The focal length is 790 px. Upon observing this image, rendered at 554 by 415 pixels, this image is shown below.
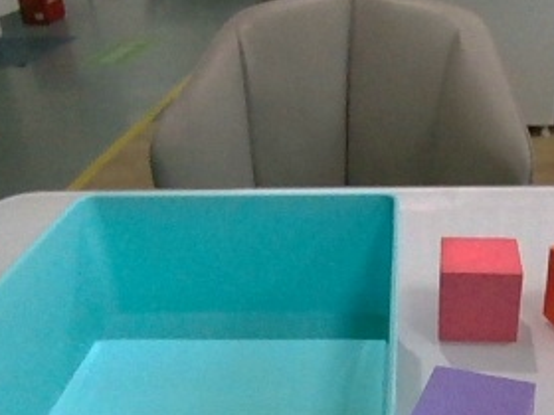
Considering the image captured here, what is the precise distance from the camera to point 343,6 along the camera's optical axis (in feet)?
3.467

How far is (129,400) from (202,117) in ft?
1.772

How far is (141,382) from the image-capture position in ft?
1.840

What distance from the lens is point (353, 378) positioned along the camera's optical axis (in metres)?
0.545

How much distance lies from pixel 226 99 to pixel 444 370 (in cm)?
67.1

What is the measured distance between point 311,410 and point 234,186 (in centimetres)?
56.3

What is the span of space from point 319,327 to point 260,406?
9.9 cm

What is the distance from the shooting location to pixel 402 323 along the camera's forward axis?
60.4cm

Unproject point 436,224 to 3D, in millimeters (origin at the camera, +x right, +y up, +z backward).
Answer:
(157, -17, -770)

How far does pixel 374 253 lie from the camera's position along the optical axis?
590mm

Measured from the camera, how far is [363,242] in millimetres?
588

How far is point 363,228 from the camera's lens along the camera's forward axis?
0.583 metres

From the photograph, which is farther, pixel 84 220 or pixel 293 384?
pixel 84 220

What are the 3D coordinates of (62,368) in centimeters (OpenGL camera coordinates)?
(-14.6, -11.2, -55.5)

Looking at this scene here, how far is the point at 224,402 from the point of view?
53.1 cm

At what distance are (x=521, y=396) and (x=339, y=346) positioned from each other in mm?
197

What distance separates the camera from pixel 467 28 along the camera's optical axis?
3.306 ft

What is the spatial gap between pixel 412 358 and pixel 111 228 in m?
0.245

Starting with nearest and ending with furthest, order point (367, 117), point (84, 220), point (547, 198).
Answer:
point (84, 220)
point (547, 198)
point (367, 117)

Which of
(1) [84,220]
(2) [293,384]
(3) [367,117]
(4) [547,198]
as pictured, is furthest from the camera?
(3) [367,117]

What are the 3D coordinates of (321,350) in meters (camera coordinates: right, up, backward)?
(0.033, -0.106, -0.579)
